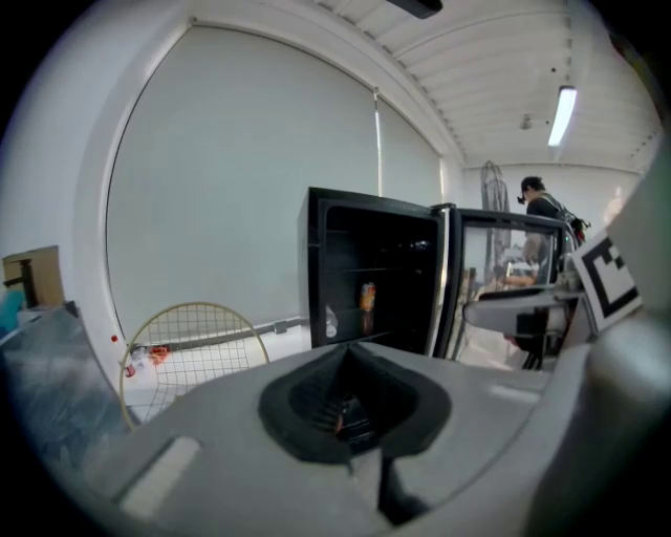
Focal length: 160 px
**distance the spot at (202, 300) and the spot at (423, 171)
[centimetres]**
It comes to 247.3 cm.

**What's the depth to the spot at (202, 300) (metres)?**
Depth: 0.634 m.

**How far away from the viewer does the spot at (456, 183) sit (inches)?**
Depth: 88.4 in.

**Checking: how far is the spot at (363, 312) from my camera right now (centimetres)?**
It's roughly 65.7 cm from the lens.

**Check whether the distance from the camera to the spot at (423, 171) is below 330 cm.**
Yes.

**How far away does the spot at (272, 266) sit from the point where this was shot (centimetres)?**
About 83.5 cm from the camera.

